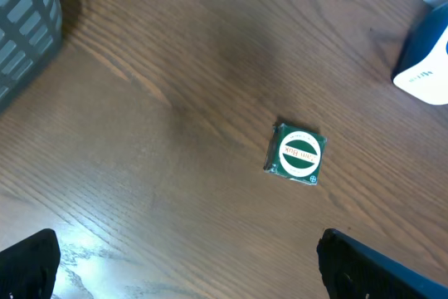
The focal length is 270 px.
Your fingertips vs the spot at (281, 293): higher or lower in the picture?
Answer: higher
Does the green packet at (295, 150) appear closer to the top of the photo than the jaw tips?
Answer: yes
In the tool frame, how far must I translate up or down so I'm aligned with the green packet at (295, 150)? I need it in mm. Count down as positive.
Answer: 74
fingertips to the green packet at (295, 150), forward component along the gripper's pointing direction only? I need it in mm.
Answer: 227
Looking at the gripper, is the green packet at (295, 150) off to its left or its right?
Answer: right
